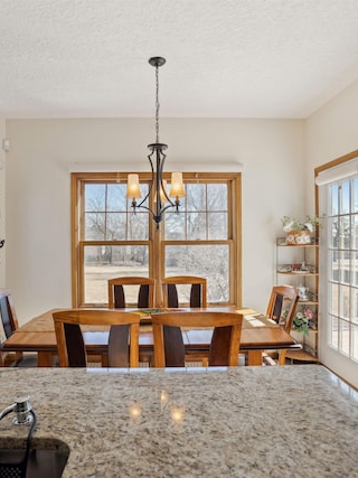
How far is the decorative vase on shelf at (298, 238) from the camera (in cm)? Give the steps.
Endpoints: (286, 238), (311, 237)
Physical span ≈ 24.4 cm
Span in the image = √((311 - 286)² + (238 - 237)²) = 25 px
Focal length ≈ 350 px
Distance from the camera = focal length × physical span / span in the image = 350 × 24.4 / 25 = 341.6 cm
